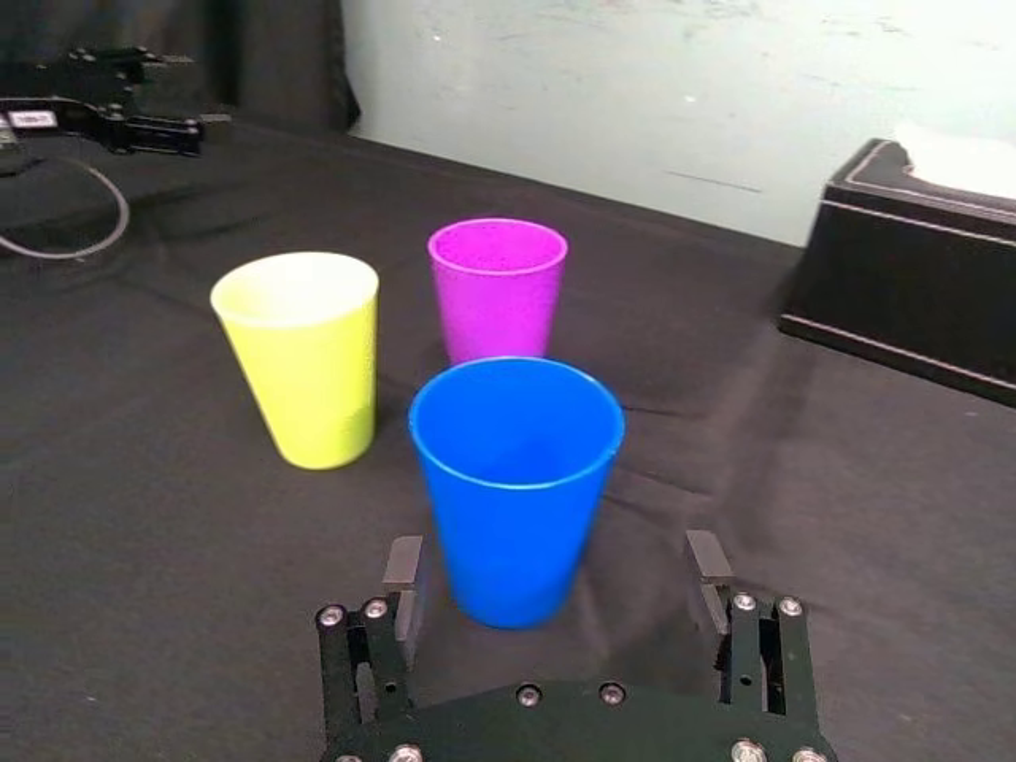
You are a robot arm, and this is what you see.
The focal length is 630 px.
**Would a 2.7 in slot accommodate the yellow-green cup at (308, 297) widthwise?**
yes

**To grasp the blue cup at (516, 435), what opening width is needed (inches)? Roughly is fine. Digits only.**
2

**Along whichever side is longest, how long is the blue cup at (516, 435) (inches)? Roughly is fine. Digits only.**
4

